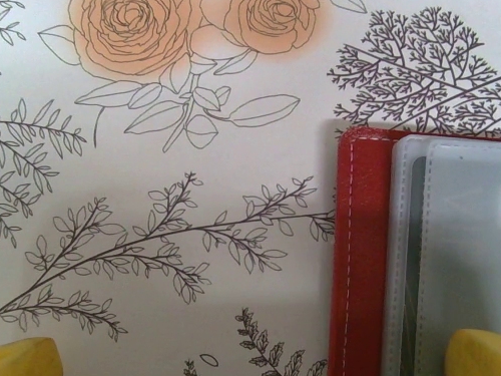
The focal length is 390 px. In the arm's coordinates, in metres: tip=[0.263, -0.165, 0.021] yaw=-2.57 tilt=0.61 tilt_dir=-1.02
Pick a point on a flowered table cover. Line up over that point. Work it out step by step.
Flowered table cover: at (131, 126)
Where the gripper would land: (251, 345)
Error right in the picture ≈ -0.033 m
Error up in the picture ≈ 0.061 m
Picture right, in the arm's axes = (cos(yaw), sin(yaw)) = (cos(-2.57), sin(-2.57)) = (-0.841, -0.541)
Picture up, in the arm's axes = (-sin(yaw), cos(yaw)) = (0.541, -0.841)
Move = error right × picture right + error up × picture up = -0.033 × (-0.841, -0.541) + 0.061 × (0.541, -0.841) = (0.061, -0.033) m
Target = tip + move = (0.263, -0.165) + (0.061, -0.033) = (0.324, -0.198) m
Distance to move = √(0.061² + (-0.033)²) = 0.069 m
Already lined up (within 0.02 m)? 0.069 ≥ 0.02, so no
